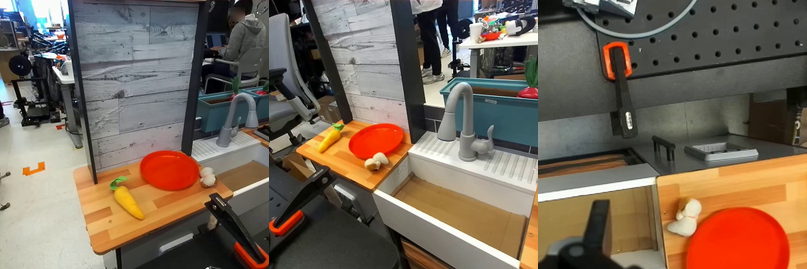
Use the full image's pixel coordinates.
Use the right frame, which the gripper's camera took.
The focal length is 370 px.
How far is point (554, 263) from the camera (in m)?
0.12
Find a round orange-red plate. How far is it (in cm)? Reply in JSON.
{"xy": [738, 249], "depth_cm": 65.2}
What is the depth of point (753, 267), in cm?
66.1
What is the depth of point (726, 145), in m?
0.86
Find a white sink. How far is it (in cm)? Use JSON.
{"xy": [554, 195], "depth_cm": 63.6}
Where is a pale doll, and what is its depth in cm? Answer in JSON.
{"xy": [685, 225], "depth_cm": 61.8}
